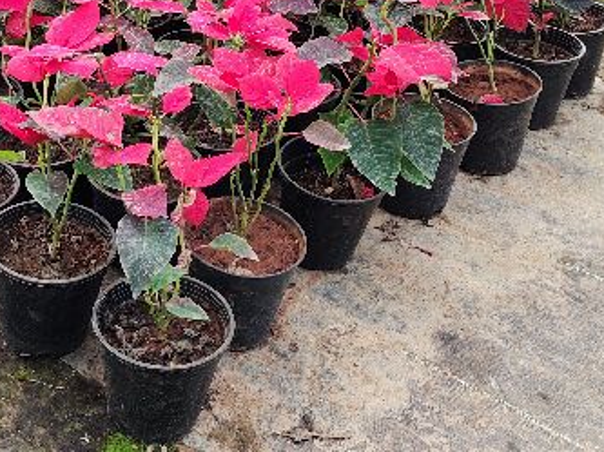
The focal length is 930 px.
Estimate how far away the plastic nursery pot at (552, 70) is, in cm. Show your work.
Endpoints: (540, 29), (540, 129)
True span ≈ 31.2 cm
Span in the image = 129 − 29 = 100 px
Distance = focal length × true span / span in the image = 930 × 31.2 / 100 = 290.2 cm
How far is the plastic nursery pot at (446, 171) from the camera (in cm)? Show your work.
Endpoints: (463, 107), (405, 218)
True span ≈ 33.5 cm
Span in the image = √((463 − 405)² + (218 − 107)²) = 125 px
Distance = focal length × true span / span in the image = 930 × 33.5 / 125 = 249.2 cm
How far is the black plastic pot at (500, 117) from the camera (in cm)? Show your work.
Endpoints: (495, 60), (495, 176)
True span ≈ 32.9 cm
Span in the image = 176 − 60 = 116 px
Distance = focal length × true span / span in the image = 930 × 32.9 / 116 = 263.8 cm
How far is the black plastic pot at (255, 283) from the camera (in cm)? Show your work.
Endpoints: (232, 198), (232, 351)
True span ≈ 32.0 cm
Span in the image = 351 − 198 = 153 px
Distance = focal length × true span / span in the image = 930 × 32.0 / 153 = 194.5 cm
